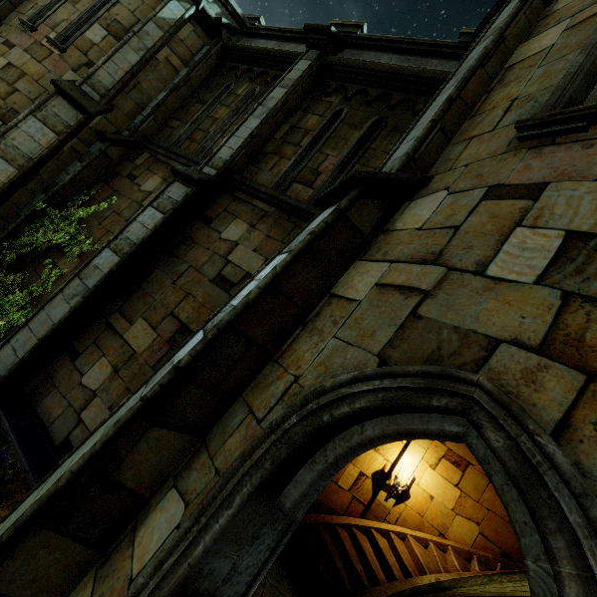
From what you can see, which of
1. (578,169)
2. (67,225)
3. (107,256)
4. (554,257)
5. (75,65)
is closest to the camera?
(554,257)

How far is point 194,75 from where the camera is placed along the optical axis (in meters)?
8.76

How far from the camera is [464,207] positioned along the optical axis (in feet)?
8.72

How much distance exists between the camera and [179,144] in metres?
8.06

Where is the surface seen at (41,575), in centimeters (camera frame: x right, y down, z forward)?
(-204, 219, 251)

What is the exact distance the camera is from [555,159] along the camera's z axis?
2397mm

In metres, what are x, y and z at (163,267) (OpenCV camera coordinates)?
(-2.63, -0.61, 6.15)

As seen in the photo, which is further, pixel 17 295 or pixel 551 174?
pixel 17 295

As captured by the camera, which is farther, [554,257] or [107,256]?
[107,256]

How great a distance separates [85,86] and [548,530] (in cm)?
1083

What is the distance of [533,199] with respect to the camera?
227 centimetres

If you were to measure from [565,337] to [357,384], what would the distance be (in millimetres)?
1114

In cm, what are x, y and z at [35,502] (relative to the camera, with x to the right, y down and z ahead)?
(-200, 155, 240)

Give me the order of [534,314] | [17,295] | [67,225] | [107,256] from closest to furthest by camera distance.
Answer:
[534,314] → [107,256] → [17,295] → [67,225]

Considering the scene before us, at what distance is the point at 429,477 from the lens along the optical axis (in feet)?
29.3

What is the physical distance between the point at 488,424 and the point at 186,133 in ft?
30.2

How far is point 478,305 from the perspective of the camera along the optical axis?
6.53 ft

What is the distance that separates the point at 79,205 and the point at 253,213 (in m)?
4.93

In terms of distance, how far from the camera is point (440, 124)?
3.56 meters

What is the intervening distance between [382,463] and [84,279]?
8580mm

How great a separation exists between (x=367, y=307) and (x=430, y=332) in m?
0.63

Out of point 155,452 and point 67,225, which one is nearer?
point 155,452

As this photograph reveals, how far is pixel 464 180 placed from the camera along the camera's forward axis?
9.68ft
